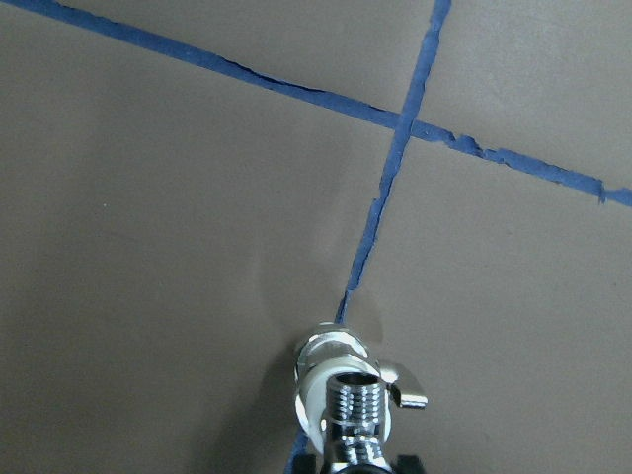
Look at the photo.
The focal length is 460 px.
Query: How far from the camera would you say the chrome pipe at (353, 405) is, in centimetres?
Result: 15.6 cm
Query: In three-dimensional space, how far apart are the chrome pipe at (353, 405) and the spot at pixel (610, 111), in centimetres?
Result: 24.7 cm
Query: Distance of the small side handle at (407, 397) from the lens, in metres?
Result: 0.211 m
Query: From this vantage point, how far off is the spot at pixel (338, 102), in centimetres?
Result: 27.3 cm
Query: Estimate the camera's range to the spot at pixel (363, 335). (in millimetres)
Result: 277 mm
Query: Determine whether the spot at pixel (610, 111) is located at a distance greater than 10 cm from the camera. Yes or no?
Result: yes
